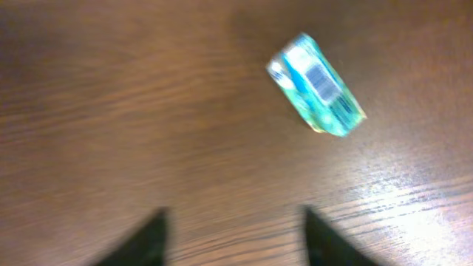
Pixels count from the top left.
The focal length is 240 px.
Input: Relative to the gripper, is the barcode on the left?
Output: No
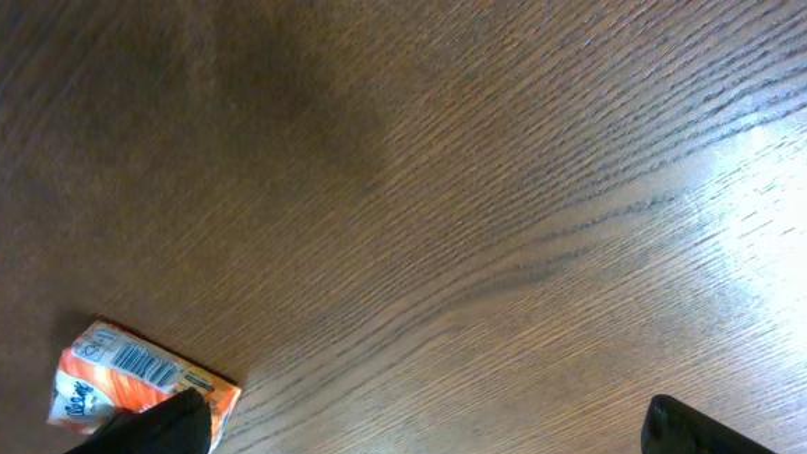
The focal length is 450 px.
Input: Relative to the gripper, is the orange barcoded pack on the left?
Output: Yes
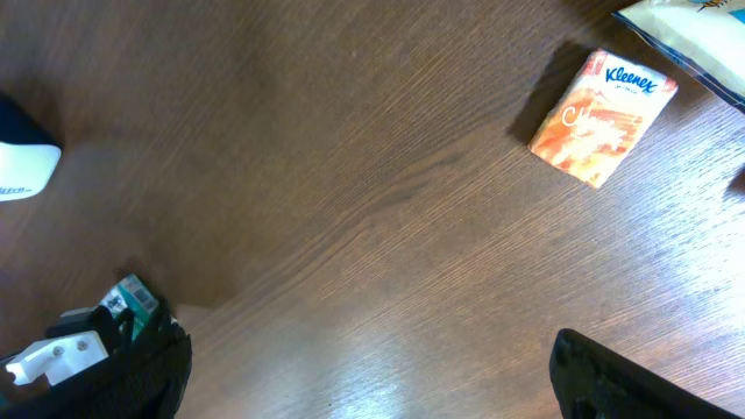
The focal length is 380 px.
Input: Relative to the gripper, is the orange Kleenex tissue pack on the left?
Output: No
